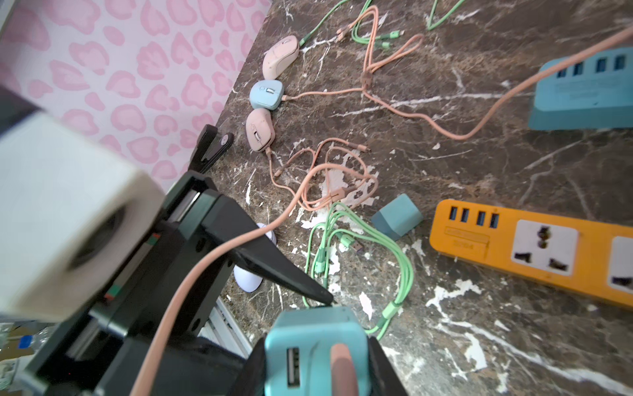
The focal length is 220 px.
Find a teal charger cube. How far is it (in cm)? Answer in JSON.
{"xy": [394, 220], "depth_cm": 23.4}
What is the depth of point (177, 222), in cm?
11.3
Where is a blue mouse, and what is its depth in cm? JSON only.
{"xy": [267, 91], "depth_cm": 47.5}
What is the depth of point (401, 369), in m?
0.065
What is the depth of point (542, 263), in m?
0.171
